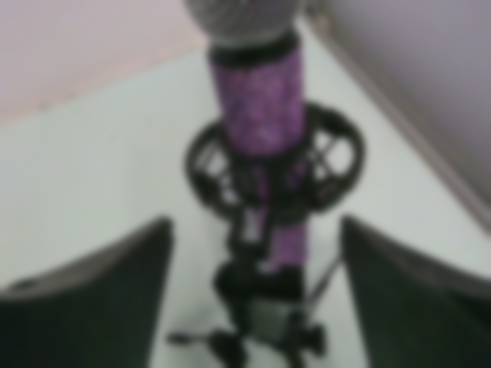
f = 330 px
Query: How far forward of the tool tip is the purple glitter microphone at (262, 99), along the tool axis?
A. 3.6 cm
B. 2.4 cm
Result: A
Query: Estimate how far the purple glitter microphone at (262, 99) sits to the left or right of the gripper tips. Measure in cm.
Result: Right: 0.3 cm.
